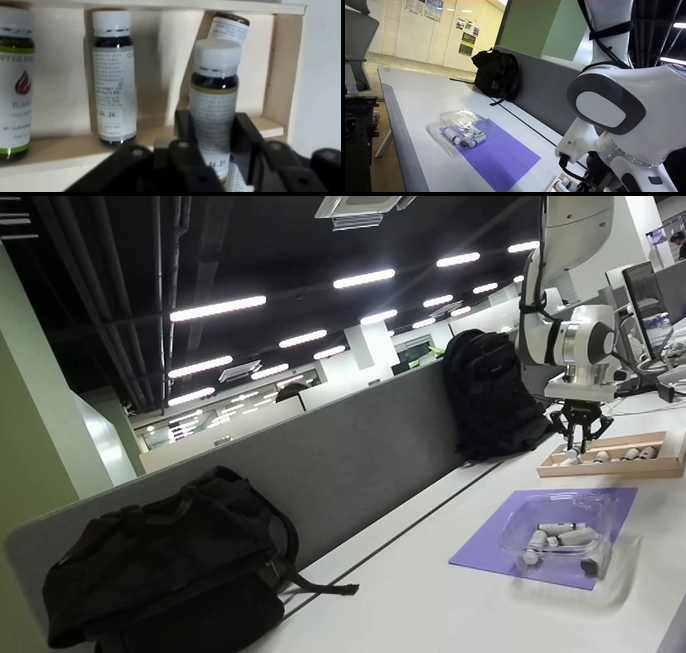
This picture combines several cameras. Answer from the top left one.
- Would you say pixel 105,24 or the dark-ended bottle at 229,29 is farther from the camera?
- The dark-ended bottle at 229,29
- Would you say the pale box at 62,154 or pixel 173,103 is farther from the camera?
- Pixel 173,103
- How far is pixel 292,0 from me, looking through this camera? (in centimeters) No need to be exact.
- About 25 cm
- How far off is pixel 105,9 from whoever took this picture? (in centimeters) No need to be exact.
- About 18 cm
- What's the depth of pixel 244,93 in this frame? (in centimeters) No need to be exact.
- About 25 cm
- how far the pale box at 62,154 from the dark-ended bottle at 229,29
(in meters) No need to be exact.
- About 0.13 m
